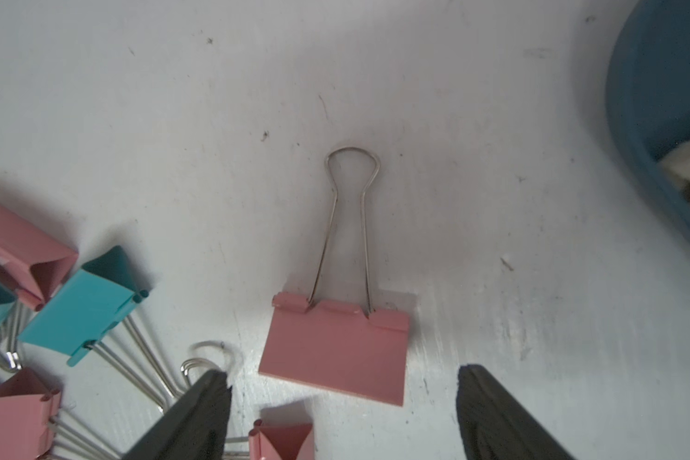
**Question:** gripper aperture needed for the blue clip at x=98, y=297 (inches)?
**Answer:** I'd put it at 0.9 inches.

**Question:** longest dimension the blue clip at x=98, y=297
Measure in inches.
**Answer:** Best guess, 1.9 inches.

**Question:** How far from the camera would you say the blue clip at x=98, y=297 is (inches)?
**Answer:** Somewhere near 4.9 inches.

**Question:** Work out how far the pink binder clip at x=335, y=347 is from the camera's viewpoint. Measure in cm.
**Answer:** The depth is 10.6 centimeters.

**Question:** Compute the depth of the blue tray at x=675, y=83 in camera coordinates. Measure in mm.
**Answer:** About 88 millimeters from the camera.

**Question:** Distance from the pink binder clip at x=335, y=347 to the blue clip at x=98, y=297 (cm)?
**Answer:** Around 9.6 centimeters.

